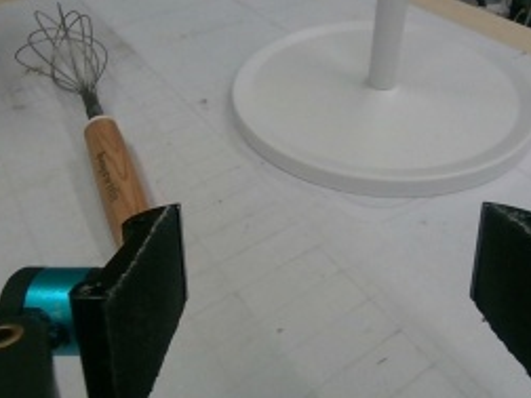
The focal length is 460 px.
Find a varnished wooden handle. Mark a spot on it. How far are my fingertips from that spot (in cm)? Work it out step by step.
Where the fingertips would meet: at (317, 251), depth ≈ 11.2 cm
Varnished wooden handle: at (123, 192), depth ≈ 23.4 cm
Ahead = object depth − fingertip depth = 23.4 − 11.2 = 12.2 cm
Right of the fingertips ≈ -8.9 cm
Down from the fingertips ≈ -2.1 cm
Straight-line distance = √(ahead² + right² + down²) = √(12.2² + (-8.9)² + (-2.1)²) = 15.2 cm
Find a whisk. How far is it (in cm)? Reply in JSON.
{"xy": [64, 53], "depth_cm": 39.6}
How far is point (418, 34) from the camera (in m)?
0.37
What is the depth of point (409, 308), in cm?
20.1
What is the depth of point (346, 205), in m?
0.25
